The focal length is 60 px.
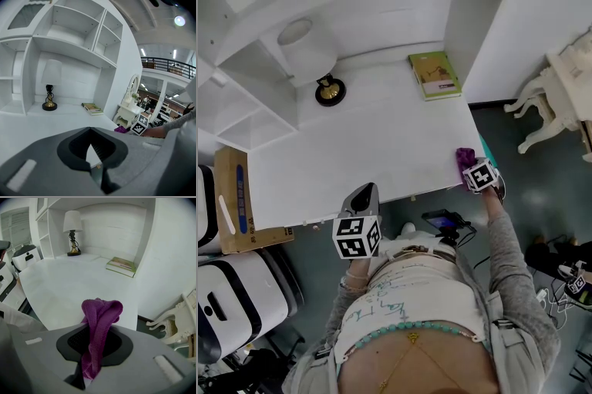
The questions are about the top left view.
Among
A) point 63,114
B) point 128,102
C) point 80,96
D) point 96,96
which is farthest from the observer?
point 128,102

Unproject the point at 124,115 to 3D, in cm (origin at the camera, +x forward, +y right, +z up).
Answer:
(115.5, 57.1, -36.0)

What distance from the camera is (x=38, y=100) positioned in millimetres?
382

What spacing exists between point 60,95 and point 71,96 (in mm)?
128

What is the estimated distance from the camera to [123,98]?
1357 millimetres

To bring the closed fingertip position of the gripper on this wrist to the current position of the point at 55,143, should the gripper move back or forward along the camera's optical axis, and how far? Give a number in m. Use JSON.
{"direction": "back", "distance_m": 0.067}

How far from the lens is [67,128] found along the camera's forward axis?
0.967 feet

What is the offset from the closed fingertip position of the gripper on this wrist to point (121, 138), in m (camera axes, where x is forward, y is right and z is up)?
(-0.043, 0.041, 0.002)

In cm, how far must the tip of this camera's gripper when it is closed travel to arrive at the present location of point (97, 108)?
55.3

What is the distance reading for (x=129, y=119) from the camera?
3.501ft

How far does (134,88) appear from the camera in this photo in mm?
1676

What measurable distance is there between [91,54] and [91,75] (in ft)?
0.989

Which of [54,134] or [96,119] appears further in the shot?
[96,119]

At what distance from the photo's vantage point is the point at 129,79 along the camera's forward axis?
1.271 metres

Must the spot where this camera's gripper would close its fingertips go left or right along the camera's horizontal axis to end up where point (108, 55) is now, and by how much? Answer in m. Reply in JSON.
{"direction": "right", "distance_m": 0.143}

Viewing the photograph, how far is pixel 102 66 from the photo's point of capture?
0.613m

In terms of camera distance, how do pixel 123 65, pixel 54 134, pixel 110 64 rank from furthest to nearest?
pixel 123 65 → pixel 110 64 → pixel 54 134

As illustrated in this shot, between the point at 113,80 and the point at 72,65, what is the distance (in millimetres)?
437

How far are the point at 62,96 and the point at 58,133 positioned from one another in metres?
0.407

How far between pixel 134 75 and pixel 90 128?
1.664m

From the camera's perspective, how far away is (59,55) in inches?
15.40

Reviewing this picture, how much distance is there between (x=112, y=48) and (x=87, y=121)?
0.787 metres

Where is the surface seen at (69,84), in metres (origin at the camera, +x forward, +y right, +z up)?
(0.550, -0.296, 0.141)

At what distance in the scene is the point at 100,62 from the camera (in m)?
0.501

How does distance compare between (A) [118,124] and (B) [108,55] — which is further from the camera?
(A) [118,124]

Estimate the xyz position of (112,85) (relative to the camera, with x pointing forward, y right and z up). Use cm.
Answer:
(57.4, 14.9, 12.8)

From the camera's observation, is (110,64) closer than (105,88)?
Yes
